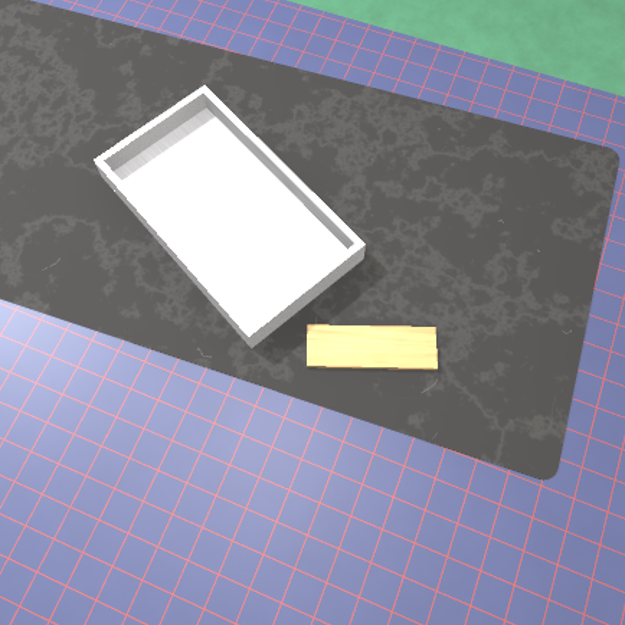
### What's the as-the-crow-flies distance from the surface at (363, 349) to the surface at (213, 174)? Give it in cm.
19.8 cm.

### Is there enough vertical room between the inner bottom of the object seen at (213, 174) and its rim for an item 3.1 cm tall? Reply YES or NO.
NO.

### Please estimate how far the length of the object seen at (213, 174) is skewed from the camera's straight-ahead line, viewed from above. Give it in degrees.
40°.

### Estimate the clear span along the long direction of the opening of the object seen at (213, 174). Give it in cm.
19.5 cm.

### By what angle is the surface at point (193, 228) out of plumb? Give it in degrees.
90°.

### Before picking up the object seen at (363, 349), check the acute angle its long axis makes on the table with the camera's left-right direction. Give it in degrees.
1°.

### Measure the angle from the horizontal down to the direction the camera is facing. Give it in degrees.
68°.

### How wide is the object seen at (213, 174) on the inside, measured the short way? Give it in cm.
10.5 cm.

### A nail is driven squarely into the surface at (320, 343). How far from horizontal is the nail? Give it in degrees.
90°.

